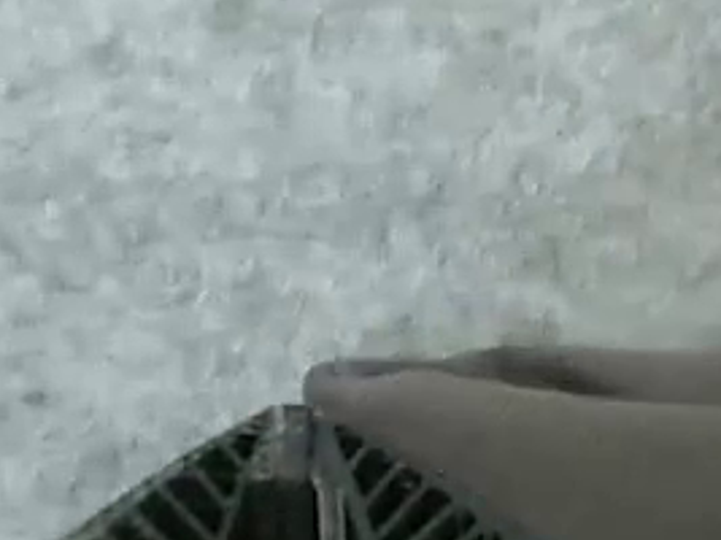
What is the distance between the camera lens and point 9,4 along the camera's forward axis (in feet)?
0.503

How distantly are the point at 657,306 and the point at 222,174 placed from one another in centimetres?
5.8

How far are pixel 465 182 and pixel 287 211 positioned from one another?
2.3cm

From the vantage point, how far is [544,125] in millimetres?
159

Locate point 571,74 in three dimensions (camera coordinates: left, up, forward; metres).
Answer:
(-0.028, 0.026, 0.160)

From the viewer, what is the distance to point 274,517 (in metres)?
0.117

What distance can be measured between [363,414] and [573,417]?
25 millimetres

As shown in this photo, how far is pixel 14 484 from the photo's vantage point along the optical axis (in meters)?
0.145

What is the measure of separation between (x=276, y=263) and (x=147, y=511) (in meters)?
0.048

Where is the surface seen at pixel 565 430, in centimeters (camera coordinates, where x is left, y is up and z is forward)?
(-2.4, -1.9, 14.6)

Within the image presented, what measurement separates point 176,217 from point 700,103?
7.0 centimetres

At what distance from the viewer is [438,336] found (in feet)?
0.502

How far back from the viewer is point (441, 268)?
0.154 meters

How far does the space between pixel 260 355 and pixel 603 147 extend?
0.170 ft

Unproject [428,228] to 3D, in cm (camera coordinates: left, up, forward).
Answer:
(-0.9, 0.5, 15.5)

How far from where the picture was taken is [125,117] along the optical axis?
6.01 inches

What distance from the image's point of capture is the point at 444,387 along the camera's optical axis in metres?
0.149

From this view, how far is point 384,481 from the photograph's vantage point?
114 millimetres
